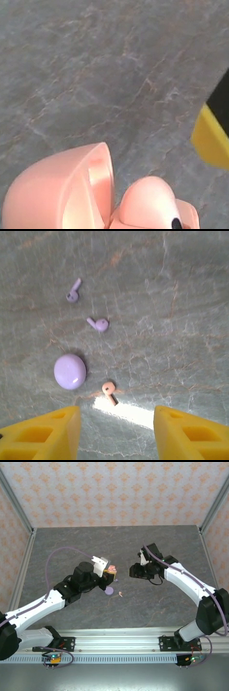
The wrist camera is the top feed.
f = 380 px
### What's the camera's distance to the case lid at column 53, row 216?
6.2 centimeters

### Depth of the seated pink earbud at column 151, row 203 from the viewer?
8.0 centimeters

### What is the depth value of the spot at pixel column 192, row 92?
42.4 centimeters

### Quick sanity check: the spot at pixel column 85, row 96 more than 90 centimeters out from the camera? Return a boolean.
false

